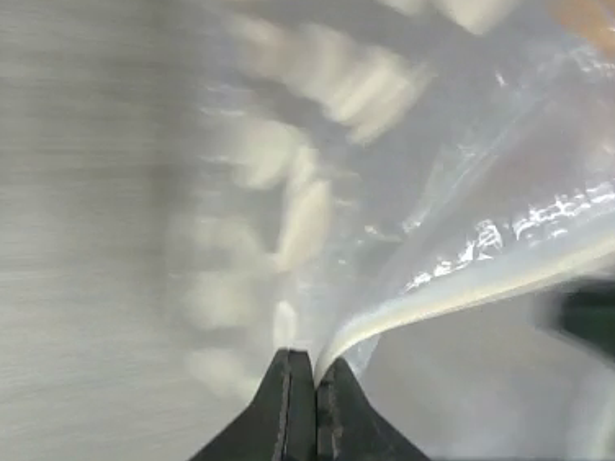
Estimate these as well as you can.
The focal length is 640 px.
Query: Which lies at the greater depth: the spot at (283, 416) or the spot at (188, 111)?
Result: The spot at (188, 111)
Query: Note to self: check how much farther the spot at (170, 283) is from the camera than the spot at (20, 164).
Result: 4.7 cm
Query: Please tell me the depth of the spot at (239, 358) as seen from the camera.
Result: 35.6 cm
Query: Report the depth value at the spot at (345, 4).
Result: 34.9 cm
